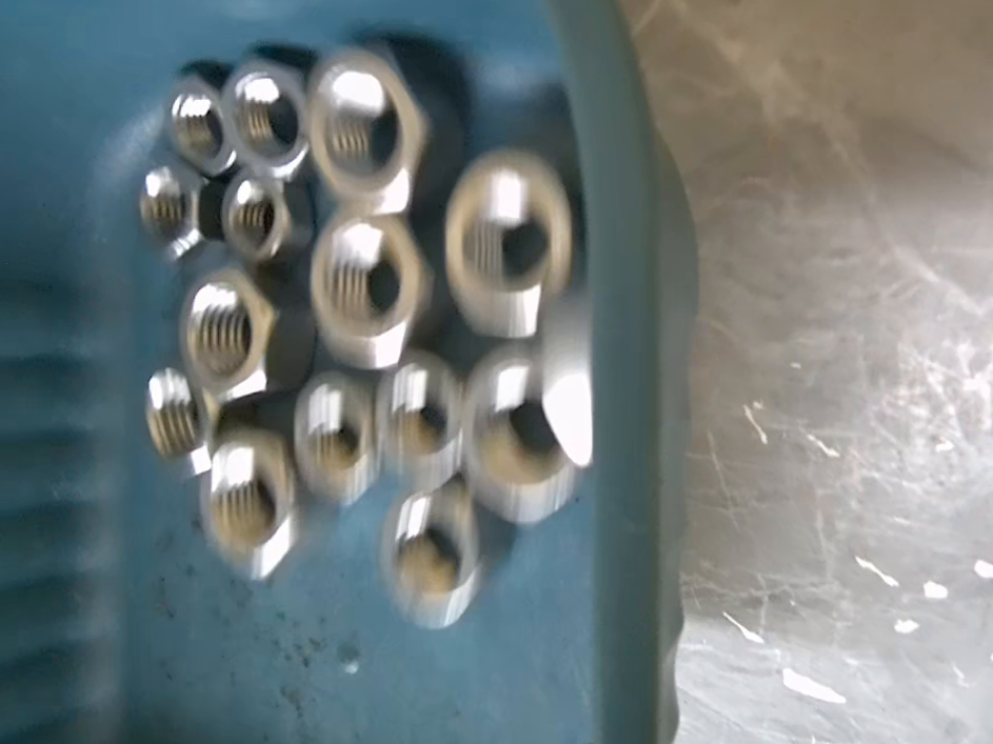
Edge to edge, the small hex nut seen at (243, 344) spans 27 mm.
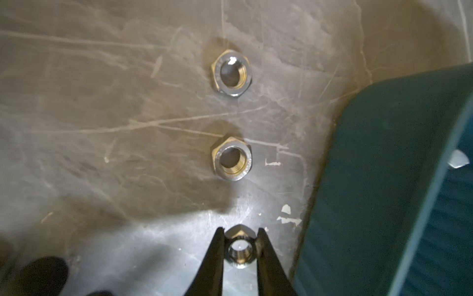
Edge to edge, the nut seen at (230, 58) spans 21 mm.
